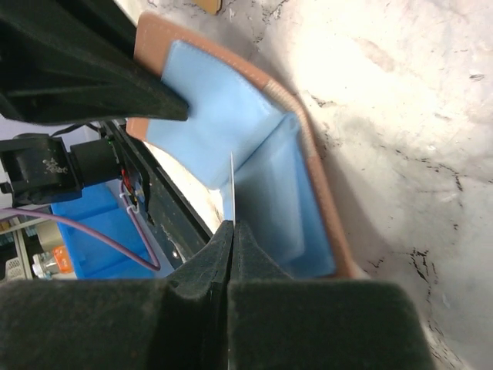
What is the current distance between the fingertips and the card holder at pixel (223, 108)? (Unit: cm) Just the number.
5.8
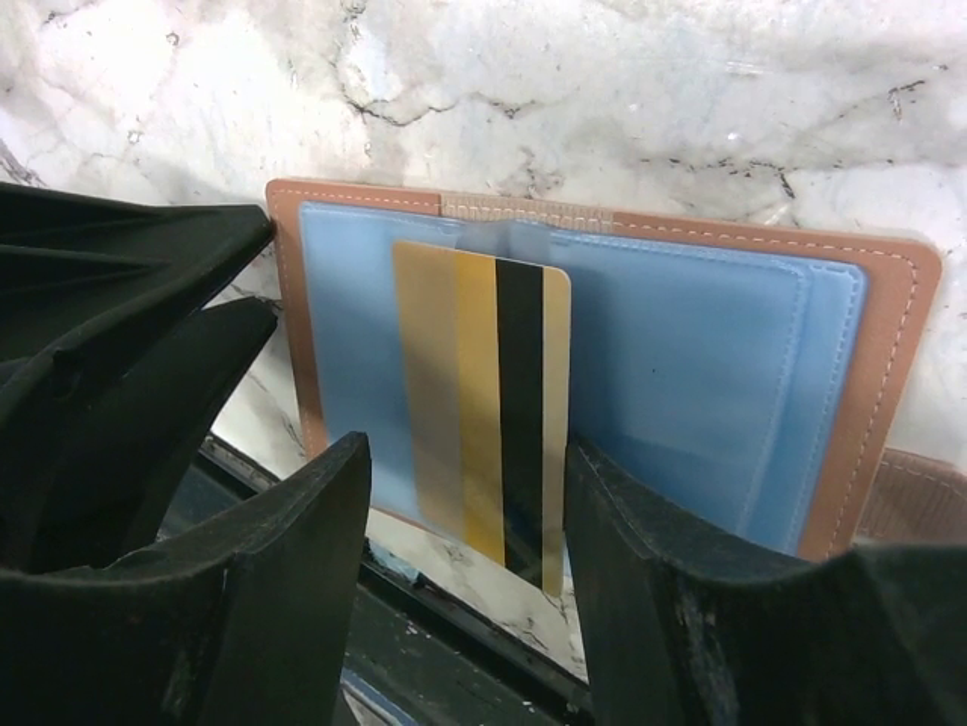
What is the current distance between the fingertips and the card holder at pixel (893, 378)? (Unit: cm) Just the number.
9.2
